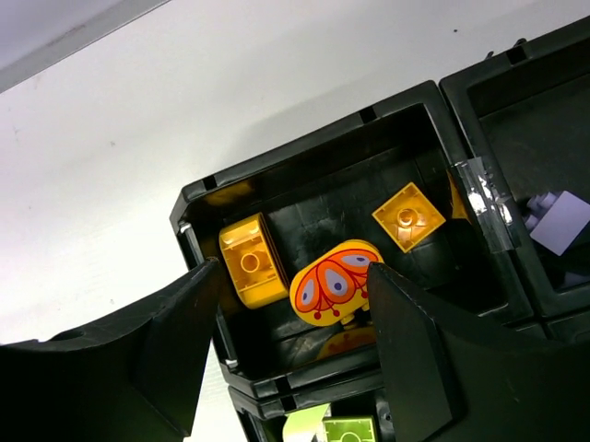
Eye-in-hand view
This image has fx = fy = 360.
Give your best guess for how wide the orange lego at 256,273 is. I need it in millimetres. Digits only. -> 34
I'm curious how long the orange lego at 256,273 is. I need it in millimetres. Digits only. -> 58
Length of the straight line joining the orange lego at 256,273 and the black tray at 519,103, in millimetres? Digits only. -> 203
